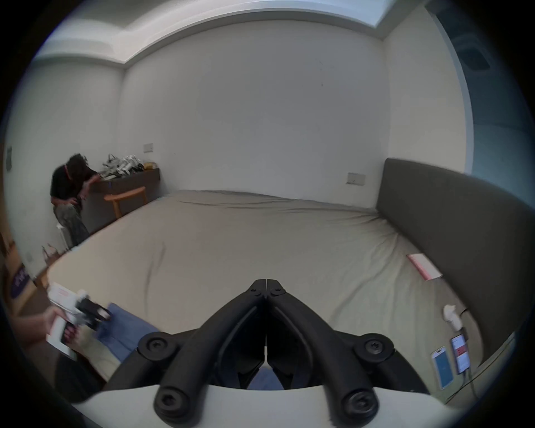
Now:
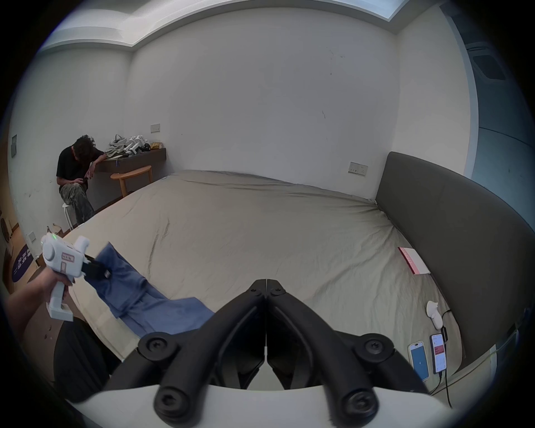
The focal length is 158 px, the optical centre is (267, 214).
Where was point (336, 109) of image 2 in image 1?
[330, 120]
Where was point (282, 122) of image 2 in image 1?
[277, 137]
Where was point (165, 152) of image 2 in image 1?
[159, 172]
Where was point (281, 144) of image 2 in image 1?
[276, 159]
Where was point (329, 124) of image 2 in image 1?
[324, 135]
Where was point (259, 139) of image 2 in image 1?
[254, 155]
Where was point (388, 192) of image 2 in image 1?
[389, 199]
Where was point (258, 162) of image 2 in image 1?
[254, 180]
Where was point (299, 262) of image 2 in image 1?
[308, 284]
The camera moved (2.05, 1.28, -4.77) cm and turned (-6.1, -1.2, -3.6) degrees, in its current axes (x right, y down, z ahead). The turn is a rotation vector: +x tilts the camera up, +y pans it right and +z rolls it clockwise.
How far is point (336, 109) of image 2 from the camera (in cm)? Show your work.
Match in image 1: (330, 120)
Lens distortion: too large to triangulate
Estimated depth ≈ 104.5 cm
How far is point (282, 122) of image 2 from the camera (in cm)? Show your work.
Match in image 1: (277, 137)
Lens distortion: too large to triangulate
Estimated depth ≈ 118.7 cm
